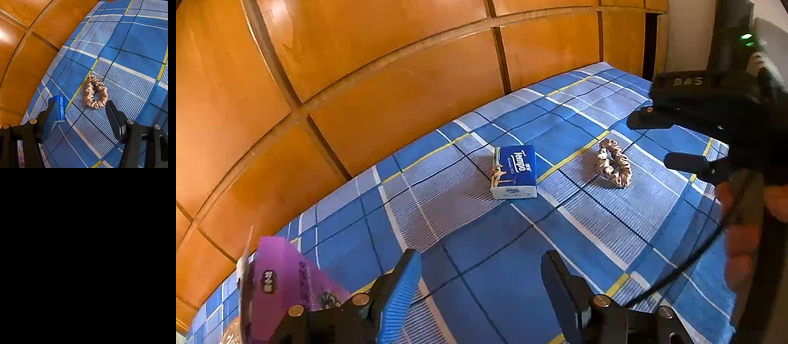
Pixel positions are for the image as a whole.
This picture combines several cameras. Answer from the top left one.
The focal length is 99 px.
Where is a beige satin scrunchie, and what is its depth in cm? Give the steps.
Location: (100, 87)
Edges: (93, 108), (99, 79)
Span in the image = sqrt((99 - 93)**2 + (108 - 79)**2) = 30 px
Actual span ~ 6.1 cm
Depth = focal length * actual span / span in the image = 99 * 6.1 / 30 = 20.1 cm
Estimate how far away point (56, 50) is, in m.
0.431
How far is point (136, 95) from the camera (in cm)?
15.6
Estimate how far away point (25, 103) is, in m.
0.421
